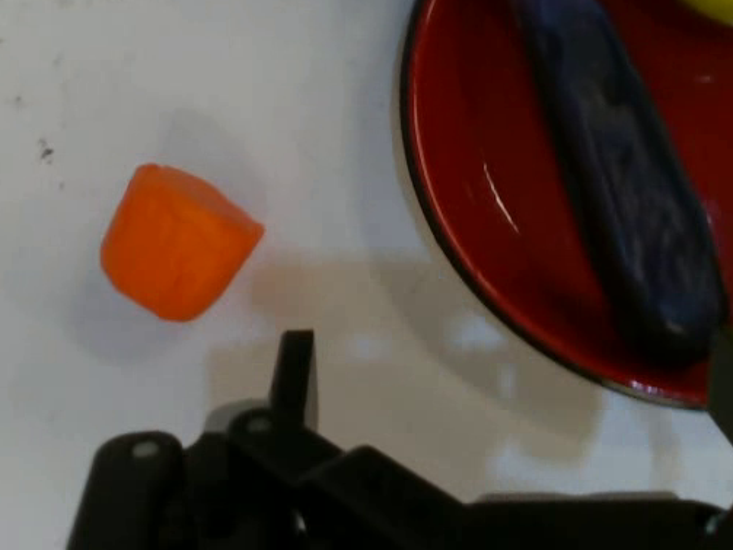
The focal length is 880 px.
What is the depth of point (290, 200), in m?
0.402
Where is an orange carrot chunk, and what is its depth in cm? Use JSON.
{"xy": [177, 242], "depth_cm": 35.1}
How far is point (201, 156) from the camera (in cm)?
41.2
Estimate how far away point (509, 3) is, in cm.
36.2
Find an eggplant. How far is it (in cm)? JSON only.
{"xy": [602, 134], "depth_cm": 34.1}
